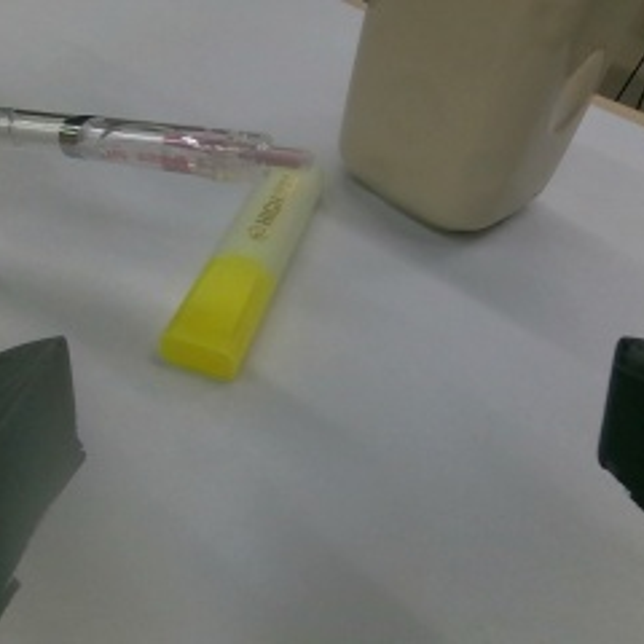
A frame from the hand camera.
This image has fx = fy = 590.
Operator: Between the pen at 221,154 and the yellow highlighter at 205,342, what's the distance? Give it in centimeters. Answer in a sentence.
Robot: The vector from the pen at 221,154 to the yellow highlighter at 205,342 has a length of 5.1 cm.
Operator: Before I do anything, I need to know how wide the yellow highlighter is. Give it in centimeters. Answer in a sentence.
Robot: The breadth of the yellow highlighter is about 2.2 cm.
